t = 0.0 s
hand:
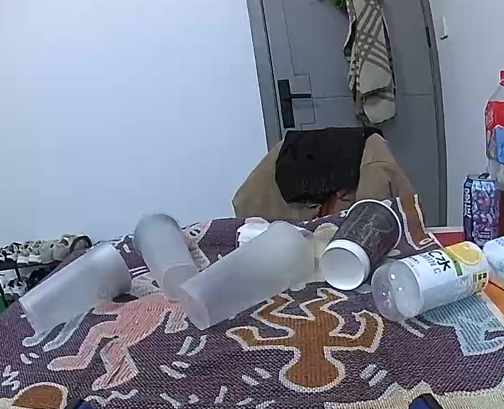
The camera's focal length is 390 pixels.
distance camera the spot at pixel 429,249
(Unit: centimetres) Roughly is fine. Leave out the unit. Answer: 55
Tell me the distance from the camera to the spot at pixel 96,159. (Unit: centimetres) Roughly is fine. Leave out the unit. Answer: 196
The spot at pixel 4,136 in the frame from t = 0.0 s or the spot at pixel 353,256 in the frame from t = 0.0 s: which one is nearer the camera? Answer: spot at pixel 353,256 in the frame from t = 0.0 s
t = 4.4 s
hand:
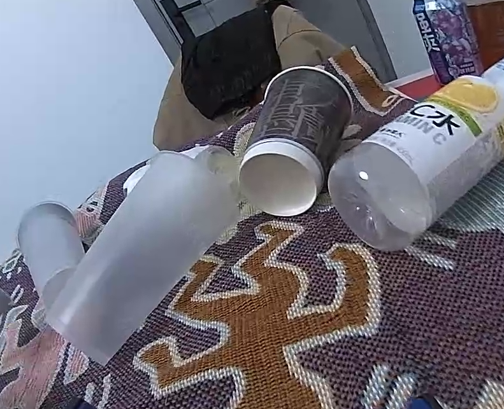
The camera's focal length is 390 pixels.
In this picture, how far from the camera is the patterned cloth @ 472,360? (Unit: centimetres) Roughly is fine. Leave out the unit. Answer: 14
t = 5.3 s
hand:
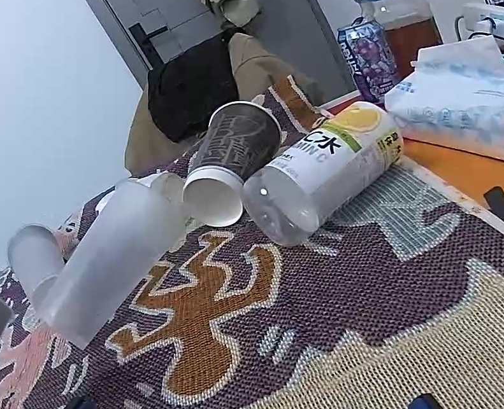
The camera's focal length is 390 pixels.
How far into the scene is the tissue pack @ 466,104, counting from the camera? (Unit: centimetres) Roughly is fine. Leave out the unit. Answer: 28
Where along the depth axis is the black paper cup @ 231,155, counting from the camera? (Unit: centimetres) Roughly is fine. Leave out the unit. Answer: 37
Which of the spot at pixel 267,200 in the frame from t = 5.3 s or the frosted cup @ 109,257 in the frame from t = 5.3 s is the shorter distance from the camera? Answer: spot at pixel 267,200 in the frame from t = 5.3 s
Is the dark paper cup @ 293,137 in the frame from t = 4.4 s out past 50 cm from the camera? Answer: no
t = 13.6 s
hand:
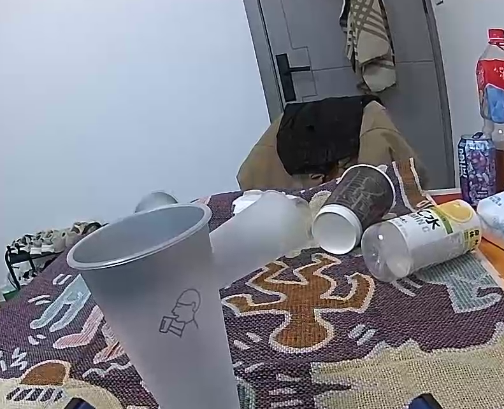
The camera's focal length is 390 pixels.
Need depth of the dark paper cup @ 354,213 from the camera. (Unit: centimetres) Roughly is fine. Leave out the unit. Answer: 46
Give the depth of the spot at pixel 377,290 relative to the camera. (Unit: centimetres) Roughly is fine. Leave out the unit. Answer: 38
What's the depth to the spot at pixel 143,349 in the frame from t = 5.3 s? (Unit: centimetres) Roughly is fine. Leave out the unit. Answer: 26
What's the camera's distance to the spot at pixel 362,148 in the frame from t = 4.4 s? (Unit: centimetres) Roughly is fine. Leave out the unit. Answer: 21
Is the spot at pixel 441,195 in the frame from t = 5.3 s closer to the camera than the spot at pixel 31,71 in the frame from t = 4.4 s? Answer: yes
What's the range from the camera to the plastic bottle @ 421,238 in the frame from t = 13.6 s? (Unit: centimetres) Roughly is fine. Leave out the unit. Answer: 37
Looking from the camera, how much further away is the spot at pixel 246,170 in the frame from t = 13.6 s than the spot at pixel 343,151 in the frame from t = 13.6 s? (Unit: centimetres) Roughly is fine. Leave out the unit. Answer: 19
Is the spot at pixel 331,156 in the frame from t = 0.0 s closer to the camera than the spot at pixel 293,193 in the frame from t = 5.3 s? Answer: no
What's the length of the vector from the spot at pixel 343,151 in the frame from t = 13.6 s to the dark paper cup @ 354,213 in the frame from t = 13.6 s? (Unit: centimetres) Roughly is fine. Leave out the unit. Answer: 67
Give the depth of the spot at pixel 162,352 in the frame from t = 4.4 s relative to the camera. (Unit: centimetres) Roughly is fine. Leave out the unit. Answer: 23
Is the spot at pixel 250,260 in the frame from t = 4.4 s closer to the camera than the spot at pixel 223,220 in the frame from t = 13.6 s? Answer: yes
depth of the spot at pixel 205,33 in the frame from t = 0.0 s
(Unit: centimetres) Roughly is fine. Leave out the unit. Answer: 180
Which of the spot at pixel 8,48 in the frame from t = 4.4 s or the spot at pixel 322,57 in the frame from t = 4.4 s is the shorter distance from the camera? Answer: spot at pixel 322,57 in the frame from t = 4.4 s
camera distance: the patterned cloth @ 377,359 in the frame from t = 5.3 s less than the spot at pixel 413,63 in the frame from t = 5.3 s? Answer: yes
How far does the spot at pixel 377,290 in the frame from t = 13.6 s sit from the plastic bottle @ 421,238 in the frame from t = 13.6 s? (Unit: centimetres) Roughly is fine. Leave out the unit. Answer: 7
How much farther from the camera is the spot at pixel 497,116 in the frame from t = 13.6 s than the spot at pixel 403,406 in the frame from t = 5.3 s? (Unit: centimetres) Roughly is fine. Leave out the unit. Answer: 39
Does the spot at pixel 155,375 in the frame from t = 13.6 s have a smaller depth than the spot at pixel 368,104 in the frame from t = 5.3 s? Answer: yes
